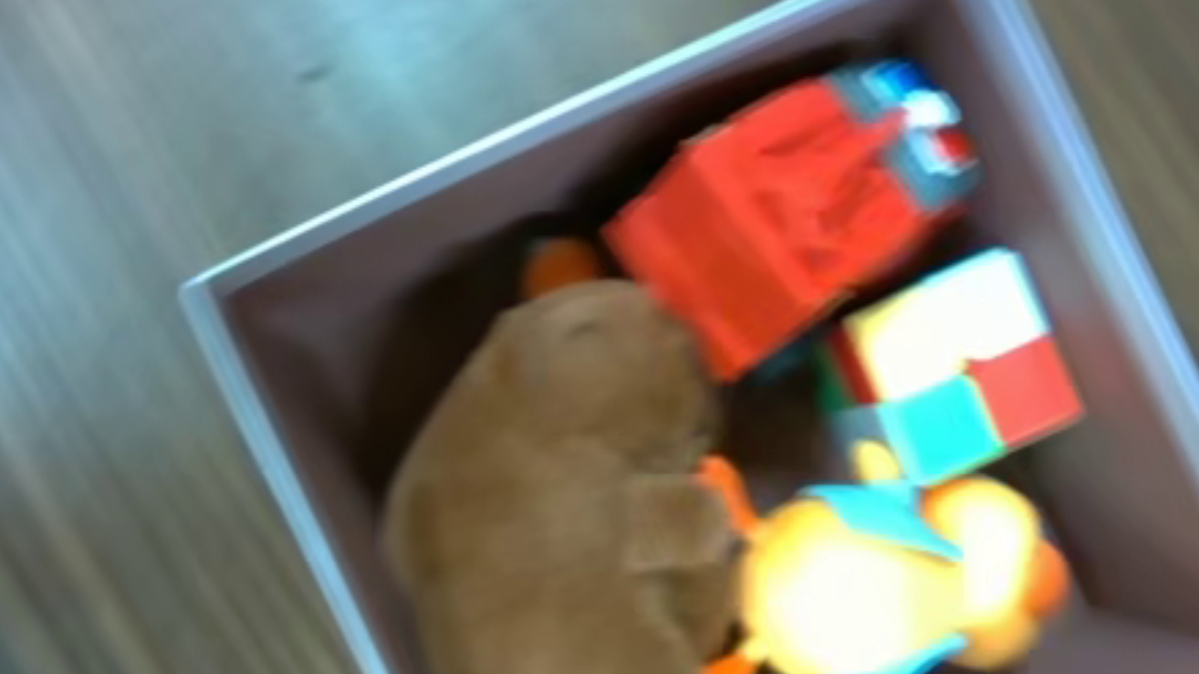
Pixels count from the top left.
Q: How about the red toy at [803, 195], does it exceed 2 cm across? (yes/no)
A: yes
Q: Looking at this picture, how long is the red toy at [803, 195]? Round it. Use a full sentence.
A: The length of the red toy at [803, 195] is about 9 cm.
